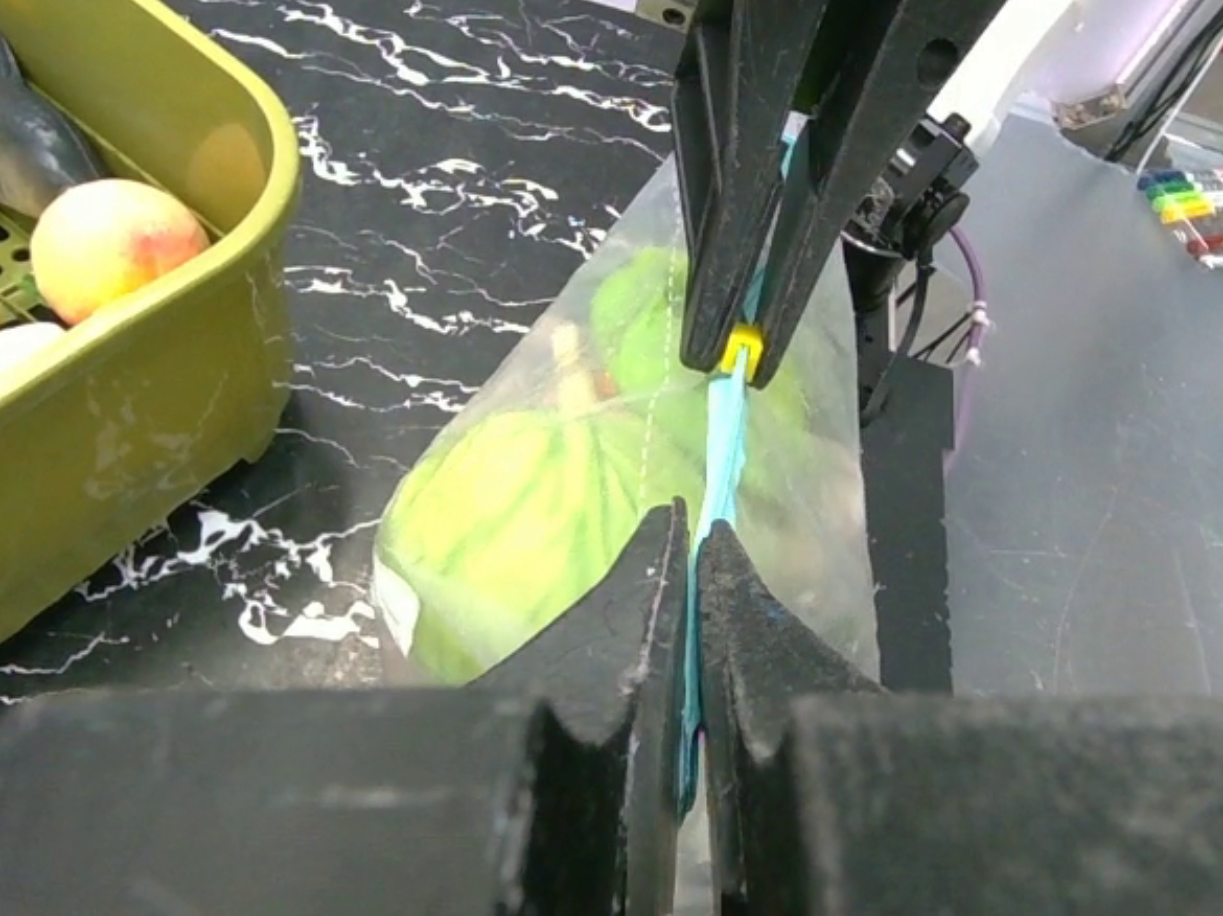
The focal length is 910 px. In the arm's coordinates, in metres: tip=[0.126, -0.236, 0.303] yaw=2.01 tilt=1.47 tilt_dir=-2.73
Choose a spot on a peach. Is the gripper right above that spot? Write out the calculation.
Peach: pixel (118, 231)
Going straight down, the gripper lands at: (508, 838)
Error right in the image ≈ -0.206 m
Error up in the image ≈ 0.216 m
Image right, in the arm's axes = (cos(yaw), sin(yaw)) = (cos(2.01), sin(2.01)) = (-0.425, 0.905)
Image up, in the arm's axes = (-sin(yaw), cos(yaw)) = (-0.905, -0.425)
Move = error right × image right + error up × image up = -0.206 × (-0.425, 0.905) + 0.216 × (-0.905, -0.425) = (-0.108, -0.278) m
New position = tip + move = (0.126, -0.236) + (-0.108, -0.278) = (0.018, -0.514) m
Distance to move = √((-0.108)² + (-0.278)²) = 0.298 m
Lined up (within 0.02 m)? 0.298 ≥ 0.02, so no
